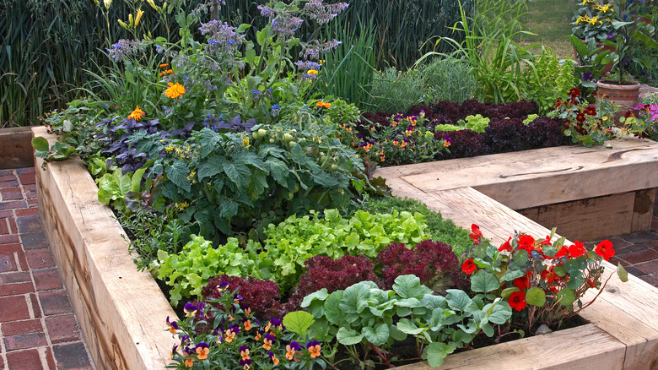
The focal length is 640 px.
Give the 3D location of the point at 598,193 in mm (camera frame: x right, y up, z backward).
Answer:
(1733, -52, -4090)

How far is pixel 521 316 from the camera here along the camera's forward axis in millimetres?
2281

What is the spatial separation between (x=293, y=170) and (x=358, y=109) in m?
1.70

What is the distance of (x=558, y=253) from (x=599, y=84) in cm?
363

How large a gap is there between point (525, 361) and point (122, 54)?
2.58m

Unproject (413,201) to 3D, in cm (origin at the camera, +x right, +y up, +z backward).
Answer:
(45, -9, -335)

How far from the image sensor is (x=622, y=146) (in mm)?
4555

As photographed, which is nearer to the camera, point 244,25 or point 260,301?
point 260,301

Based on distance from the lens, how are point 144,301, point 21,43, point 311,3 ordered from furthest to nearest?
point 21,43 → point 311,3 → point 144,301

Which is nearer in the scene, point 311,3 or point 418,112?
point 311,3

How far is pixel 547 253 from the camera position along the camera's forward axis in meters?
2.18

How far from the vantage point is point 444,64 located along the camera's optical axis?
18.1 feet

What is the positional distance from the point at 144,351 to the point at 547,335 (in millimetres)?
1352

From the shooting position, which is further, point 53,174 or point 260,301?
point 53,174

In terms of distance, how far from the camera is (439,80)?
5508 millimetres

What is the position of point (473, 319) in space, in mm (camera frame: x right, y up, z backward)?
(468, -435, -2057)

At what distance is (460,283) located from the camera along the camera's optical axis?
233 cm

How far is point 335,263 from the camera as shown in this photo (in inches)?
92.7

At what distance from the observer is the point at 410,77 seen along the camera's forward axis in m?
5.32

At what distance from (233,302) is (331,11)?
5.67 ft

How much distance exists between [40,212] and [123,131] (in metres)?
1.27

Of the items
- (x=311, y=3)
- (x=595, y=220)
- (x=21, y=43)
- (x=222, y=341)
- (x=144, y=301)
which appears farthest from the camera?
(x=21, y=43)

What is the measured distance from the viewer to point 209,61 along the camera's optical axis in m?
3.31
